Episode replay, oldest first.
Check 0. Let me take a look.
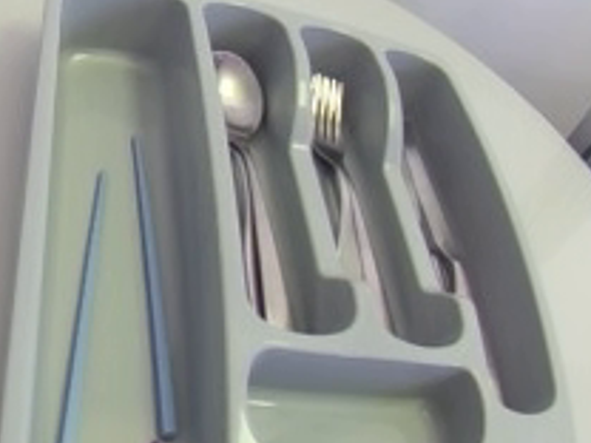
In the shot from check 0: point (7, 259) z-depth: 27.8 cm
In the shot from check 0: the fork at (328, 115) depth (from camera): 42.5 cm
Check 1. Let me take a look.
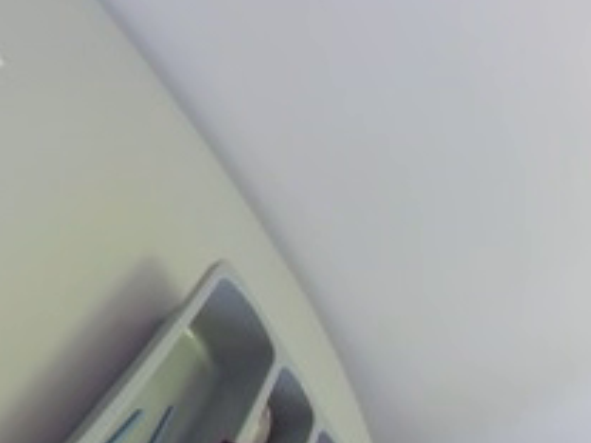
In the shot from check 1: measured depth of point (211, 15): 70.8 cm
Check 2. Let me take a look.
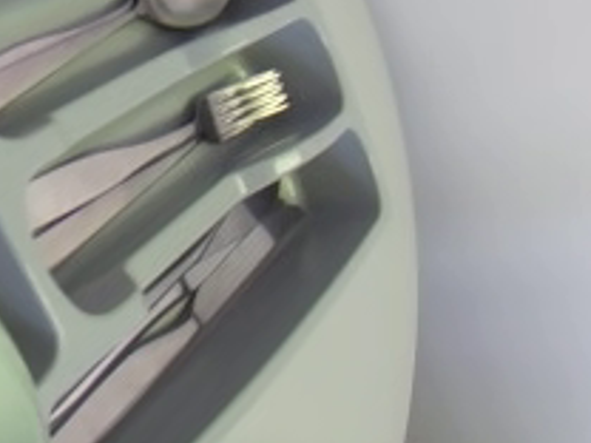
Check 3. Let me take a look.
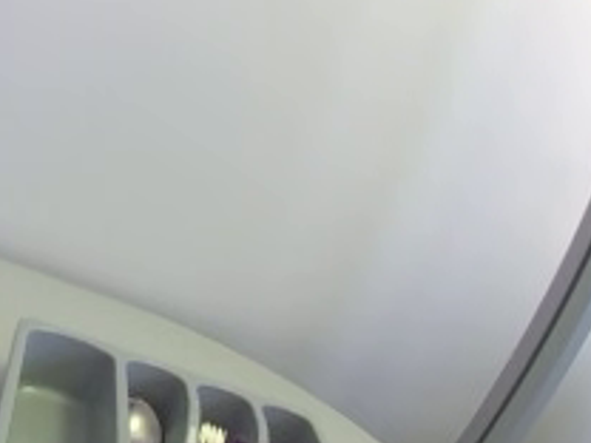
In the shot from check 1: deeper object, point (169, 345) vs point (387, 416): point (387, 416)
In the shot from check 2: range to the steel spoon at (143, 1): 30.4 cm
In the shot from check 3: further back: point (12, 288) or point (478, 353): point (478, 353)
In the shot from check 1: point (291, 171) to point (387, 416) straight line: 34.1 cm
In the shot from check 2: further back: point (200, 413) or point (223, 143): point (223, 143)
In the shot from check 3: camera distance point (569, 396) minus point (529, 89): 15.4 cm
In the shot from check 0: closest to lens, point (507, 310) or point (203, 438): point (203, 438)
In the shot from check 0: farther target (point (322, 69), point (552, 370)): point (322, 69)
